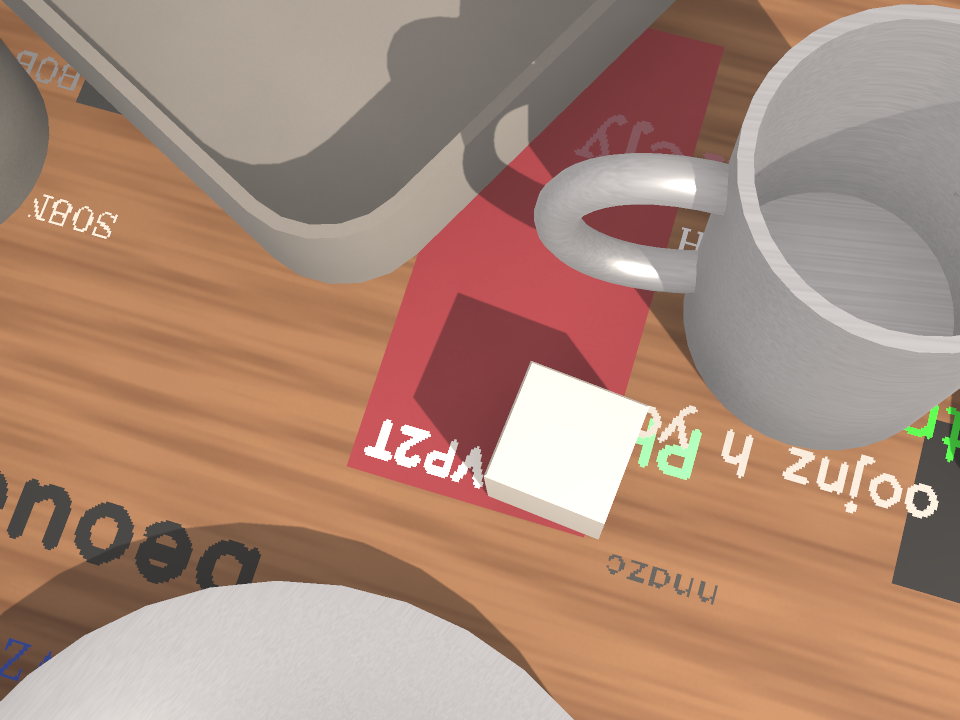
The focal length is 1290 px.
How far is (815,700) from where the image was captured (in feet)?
0.946

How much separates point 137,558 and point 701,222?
0.521ft

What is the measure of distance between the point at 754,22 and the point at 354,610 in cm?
18.0

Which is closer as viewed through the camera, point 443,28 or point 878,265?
point 878,265

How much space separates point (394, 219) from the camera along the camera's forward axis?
292 millimetres

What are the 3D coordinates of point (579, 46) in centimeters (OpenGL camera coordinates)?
(2.3, 7.4, -30.3)

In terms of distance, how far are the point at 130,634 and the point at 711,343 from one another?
14.3cm

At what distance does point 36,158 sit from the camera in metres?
0.326

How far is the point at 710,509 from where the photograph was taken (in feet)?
0.986

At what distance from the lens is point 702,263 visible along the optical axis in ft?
0.911

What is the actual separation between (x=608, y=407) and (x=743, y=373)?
30mm

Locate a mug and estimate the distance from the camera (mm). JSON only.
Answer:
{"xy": [831, 218], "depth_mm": 313}

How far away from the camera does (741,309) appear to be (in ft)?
0.828

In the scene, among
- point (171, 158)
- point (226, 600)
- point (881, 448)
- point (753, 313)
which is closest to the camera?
point (753, 313)

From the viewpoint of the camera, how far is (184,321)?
0.318 meters

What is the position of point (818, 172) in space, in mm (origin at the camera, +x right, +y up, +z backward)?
(80, 44, -303)

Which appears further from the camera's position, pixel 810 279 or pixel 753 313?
pixel 810 279

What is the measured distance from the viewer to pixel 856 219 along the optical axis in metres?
0.313
